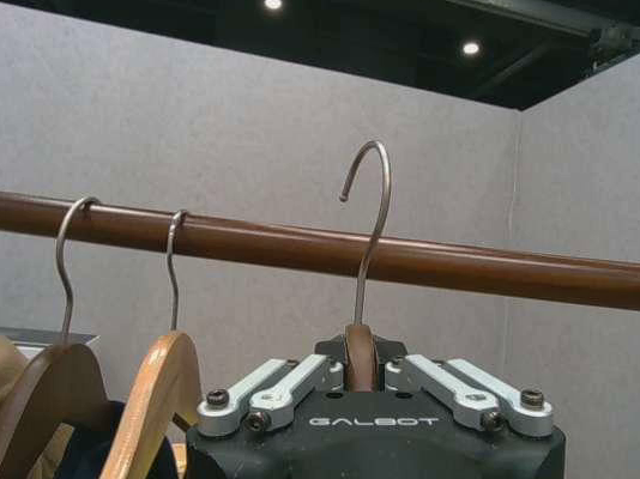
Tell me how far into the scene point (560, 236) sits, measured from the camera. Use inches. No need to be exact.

Roughly 67 in

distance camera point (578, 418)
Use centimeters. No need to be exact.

Roughly 150 cm

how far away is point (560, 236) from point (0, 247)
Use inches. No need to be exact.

Roughly 80 in

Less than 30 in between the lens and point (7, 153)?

No

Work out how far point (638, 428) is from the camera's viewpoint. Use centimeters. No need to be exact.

Roughly 127 cm

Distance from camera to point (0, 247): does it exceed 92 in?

No

